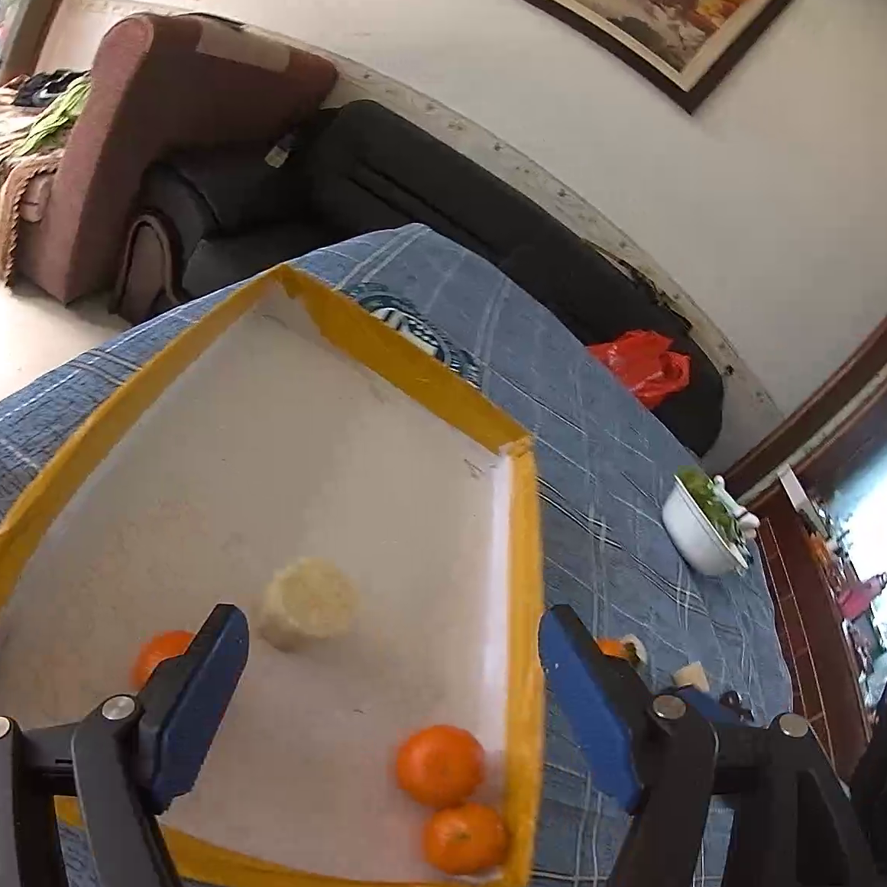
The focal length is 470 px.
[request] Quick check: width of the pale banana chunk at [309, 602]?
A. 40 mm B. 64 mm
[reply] A
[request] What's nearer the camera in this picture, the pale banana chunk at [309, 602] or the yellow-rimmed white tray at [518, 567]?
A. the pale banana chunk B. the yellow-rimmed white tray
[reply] A
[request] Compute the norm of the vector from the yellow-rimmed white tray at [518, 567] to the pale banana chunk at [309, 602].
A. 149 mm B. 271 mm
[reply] A
